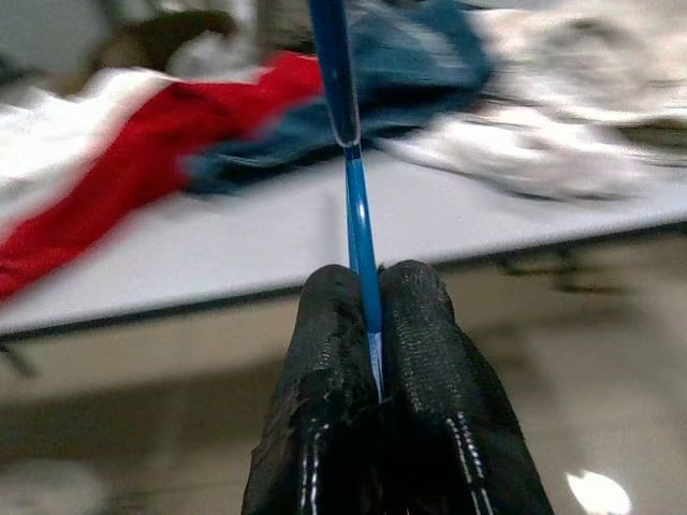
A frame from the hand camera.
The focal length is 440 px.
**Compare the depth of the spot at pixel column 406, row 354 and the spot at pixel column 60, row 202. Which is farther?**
the spot at pixel column 60, row 202

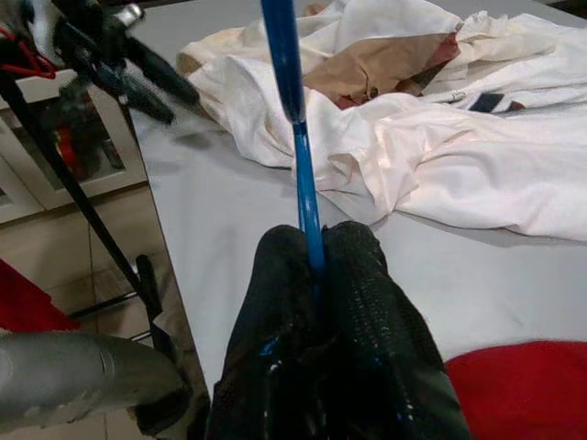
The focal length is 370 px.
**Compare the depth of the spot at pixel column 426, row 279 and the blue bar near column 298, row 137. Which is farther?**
the spot at pixel column 426, row 279

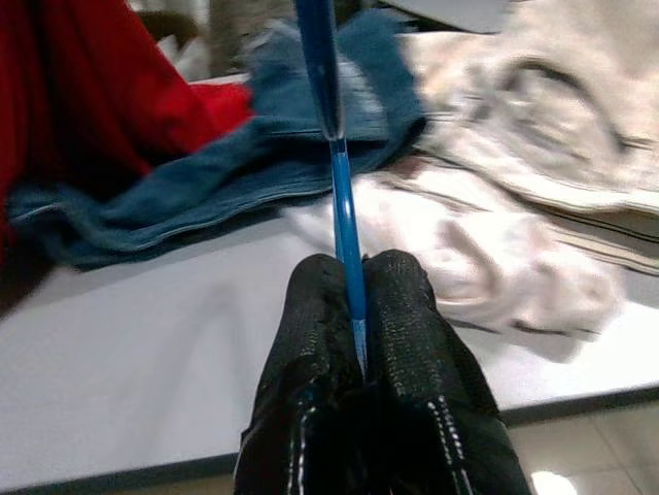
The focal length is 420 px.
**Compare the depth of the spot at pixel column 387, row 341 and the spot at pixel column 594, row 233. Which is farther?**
the spot at pixel column 594, row 233

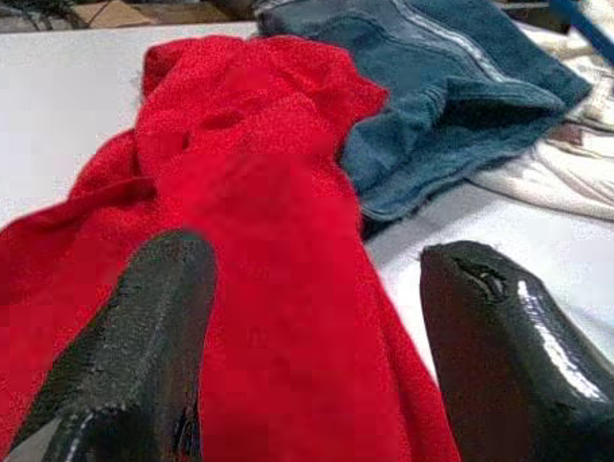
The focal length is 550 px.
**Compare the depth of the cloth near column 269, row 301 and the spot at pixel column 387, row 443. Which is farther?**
the cloth near column 269, row 301

